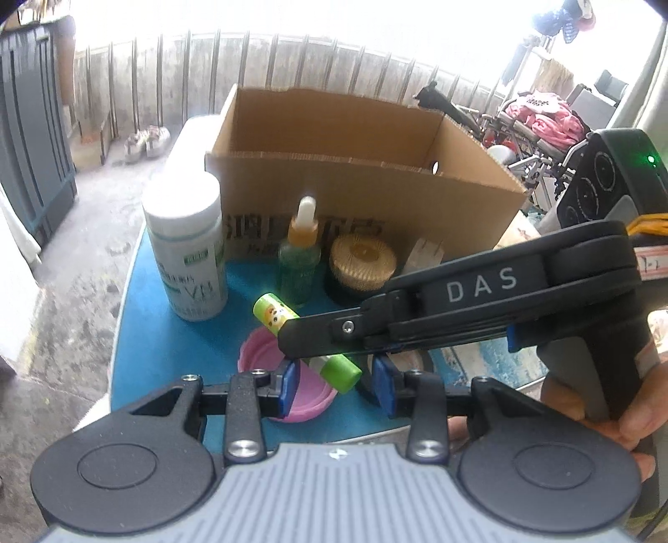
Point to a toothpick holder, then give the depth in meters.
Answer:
[361,267], 0.234 meters

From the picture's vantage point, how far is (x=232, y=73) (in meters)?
1.216

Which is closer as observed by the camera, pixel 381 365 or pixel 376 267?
pixel 381 365

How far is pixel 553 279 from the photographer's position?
6.3 centimetres

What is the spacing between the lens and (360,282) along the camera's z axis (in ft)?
0.753

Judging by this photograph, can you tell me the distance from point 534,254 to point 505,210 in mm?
242

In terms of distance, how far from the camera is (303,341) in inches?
4.61

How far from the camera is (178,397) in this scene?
8.4 centimetres

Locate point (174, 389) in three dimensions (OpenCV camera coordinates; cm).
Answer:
(-5.1, 3.4, 8.4)

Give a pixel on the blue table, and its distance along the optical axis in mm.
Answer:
(167, 343), 196 mm

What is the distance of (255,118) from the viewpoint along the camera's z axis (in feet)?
1.138

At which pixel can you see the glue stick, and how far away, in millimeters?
[276, 314], 137 millimeters

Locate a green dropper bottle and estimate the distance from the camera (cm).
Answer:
(301,259), 20.8 cm

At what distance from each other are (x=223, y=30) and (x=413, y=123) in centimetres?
129.3

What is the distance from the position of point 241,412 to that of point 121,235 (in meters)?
1.072

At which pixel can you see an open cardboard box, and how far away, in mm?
(355,175), 215 mm

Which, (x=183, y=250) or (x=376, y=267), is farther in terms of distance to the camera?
(x=376, y=267)

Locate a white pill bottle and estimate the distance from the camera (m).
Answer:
[188, 250], 0.162 m

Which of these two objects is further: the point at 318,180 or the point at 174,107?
the point at 174,107

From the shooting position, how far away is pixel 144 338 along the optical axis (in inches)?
7.60

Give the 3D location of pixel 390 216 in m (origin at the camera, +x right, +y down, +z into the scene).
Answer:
(0.044, -0.052, 0.252)

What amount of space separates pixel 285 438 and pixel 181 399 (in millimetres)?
122

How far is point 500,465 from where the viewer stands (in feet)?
0.163
